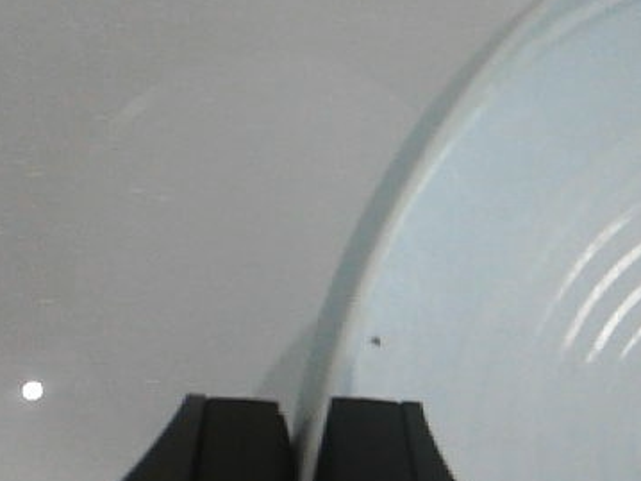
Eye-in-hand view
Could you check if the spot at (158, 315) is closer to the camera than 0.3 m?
Yep.

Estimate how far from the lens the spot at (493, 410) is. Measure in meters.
0.142 m.

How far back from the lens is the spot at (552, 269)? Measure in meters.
0.143 m.

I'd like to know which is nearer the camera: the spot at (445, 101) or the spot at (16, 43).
The spot at (16, 43).

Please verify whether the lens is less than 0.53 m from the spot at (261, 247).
Yep.

